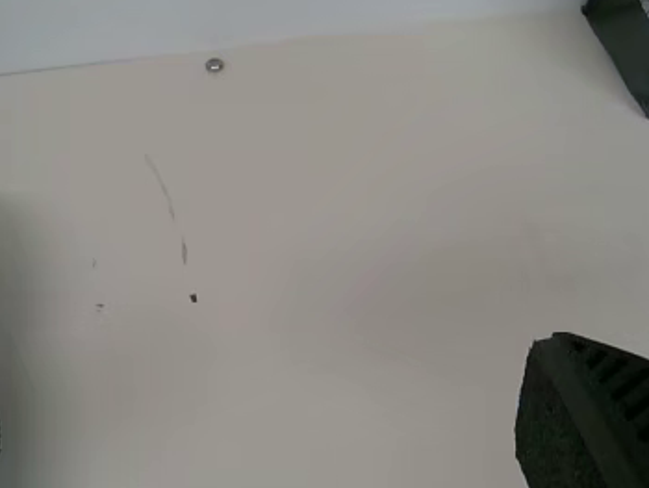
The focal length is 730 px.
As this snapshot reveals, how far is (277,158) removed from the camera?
516mm

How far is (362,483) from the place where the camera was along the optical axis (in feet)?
1.276

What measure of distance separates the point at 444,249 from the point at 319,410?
0.460ft

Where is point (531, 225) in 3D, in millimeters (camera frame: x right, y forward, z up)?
(140, 494, 12)

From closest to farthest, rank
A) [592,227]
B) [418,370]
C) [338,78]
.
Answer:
1. [418,370]
2. [592,227]
3. [338,78]

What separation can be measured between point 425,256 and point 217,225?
13.8cm

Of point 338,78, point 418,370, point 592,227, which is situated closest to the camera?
point 418,370

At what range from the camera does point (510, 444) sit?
0.405 metres

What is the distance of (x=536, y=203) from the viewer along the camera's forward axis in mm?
506

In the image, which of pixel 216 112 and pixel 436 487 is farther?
pixel 216 112

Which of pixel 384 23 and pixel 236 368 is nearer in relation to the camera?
pixel 236 368

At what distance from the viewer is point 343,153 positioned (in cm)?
52.2

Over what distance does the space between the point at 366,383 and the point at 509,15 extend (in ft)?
1.169

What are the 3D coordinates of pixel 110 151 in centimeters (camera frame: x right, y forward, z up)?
(-15.1, 51.3, 6.5)

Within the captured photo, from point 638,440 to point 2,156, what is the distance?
0.501m

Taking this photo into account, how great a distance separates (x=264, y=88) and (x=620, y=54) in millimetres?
279

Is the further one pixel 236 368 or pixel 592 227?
pixel 592 227

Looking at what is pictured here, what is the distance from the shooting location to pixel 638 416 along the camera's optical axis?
0.306 ft

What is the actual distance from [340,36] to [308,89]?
0.067 metres

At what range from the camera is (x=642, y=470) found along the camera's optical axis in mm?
83

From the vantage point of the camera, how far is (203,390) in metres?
0.415

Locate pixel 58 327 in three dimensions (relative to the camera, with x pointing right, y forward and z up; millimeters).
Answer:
(-162, 433, -51)

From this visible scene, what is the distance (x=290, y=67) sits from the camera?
0.568 meters
